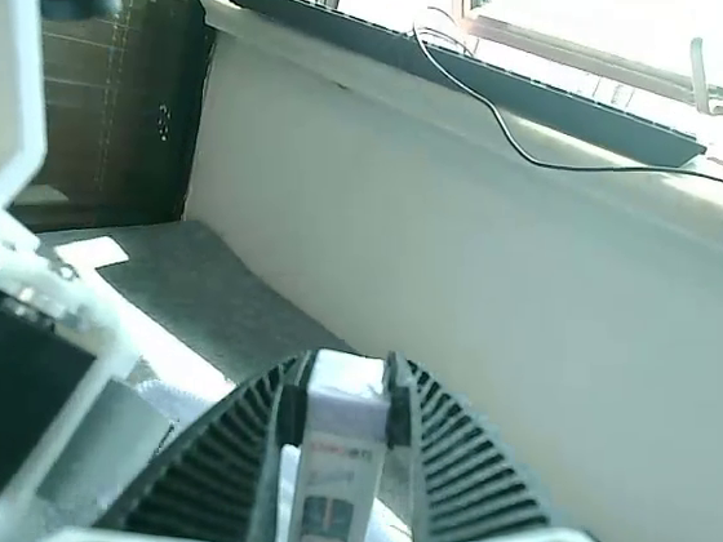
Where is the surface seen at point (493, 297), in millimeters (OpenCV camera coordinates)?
(108, 22, 473)

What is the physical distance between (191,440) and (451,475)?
1.62 inches

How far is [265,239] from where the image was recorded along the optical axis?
0.65 m

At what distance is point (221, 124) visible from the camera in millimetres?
679

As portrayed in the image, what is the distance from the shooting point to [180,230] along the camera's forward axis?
0.70 metres

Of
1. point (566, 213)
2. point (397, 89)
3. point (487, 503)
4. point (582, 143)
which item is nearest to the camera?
point (487, 503)

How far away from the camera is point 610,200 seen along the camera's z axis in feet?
1.22

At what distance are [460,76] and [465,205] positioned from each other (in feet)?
0.34

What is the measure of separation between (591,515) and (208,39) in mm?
618

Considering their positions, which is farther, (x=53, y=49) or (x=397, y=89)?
(x=53, y=49)

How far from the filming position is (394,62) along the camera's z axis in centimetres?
46.2

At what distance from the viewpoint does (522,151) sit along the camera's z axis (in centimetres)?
38.7

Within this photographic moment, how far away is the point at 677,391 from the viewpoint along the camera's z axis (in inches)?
15.40

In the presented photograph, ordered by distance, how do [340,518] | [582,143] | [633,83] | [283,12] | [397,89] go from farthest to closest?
[633,83] > [283,12] > [397,89] > [582,143] > [340,518]

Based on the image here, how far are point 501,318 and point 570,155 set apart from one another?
15.1 centimetres

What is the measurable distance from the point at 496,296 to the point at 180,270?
33.6 centimetres

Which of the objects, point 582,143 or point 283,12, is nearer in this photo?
point 582,143

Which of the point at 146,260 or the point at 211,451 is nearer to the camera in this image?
the point at 211,451

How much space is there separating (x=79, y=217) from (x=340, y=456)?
26.38 inches

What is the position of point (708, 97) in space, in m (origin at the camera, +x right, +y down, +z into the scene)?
(0.437, -0.219, 0.719)

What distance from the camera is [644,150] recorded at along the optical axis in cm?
35.8

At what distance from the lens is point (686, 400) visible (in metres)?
0.39

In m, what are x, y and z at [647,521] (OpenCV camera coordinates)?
(0.206, 0.181, 0.418)
